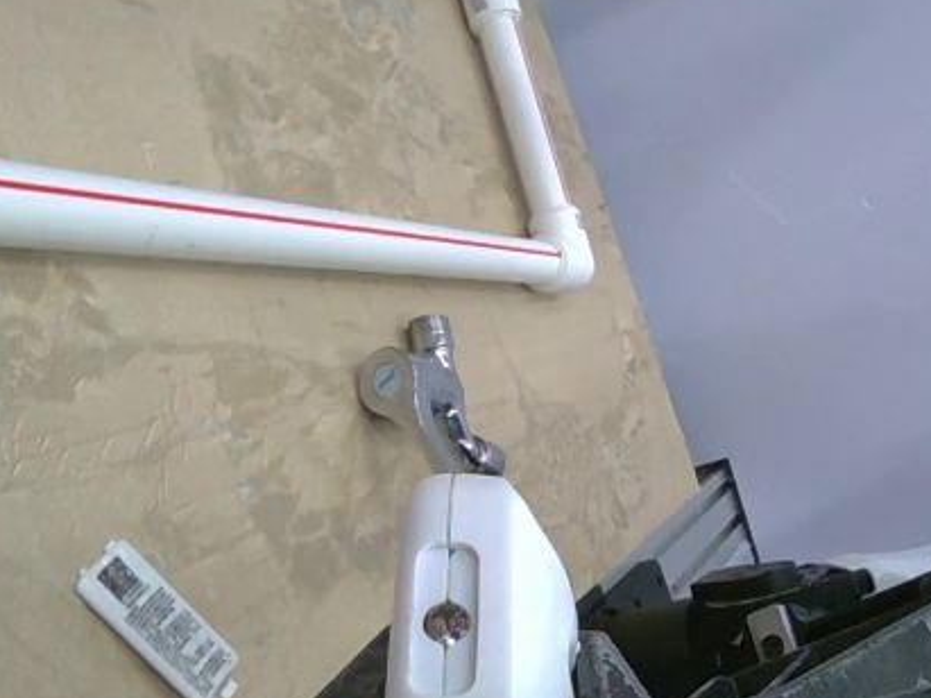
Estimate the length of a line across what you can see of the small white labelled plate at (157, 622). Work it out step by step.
True size ≈ 6.1 cm
Opposite edges: (96, 562), (230, 697)
Size in pixels = √((230 - 96)² + (697 - 562)²) = 190 px
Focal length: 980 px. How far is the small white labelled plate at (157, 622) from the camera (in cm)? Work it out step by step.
Depth = focal length · true size / size in pixels = 980 · 6.1 / 190 = 31.5 cm
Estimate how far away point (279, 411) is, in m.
0.380
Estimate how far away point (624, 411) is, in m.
0.663
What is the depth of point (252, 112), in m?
0.408
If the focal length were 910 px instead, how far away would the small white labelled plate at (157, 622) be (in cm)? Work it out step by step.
Depth = focal length · true size / size in pixels = 910 · 6.1 / 190 = 29.2 cm
